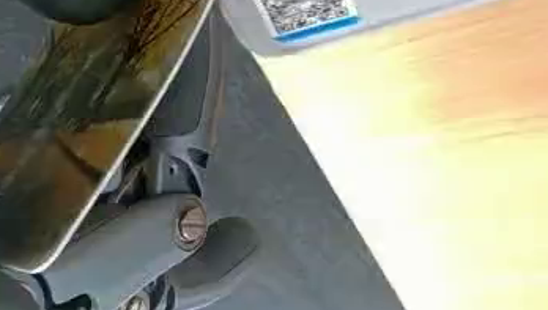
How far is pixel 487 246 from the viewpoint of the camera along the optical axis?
0.372 metres

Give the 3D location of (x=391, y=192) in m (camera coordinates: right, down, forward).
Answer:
(0.049, 0.016, 0.324)

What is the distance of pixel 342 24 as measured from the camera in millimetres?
189

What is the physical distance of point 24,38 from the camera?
4.371 feet

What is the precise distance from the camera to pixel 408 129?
283mm

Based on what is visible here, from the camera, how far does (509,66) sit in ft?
0.835

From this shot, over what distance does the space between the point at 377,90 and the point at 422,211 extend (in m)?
0.097

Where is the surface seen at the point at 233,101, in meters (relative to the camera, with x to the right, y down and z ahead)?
(-0.095, -0.121, 1.554)

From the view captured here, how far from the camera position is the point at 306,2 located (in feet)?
0.593

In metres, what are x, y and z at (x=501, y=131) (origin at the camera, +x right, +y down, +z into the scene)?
(0.084, -0.010, 0.287)

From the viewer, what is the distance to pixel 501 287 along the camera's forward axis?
1.370 ft

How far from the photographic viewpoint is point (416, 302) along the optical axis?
0.434 metres

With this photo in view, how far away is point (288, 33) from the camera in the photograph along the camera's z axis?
0.191 metres
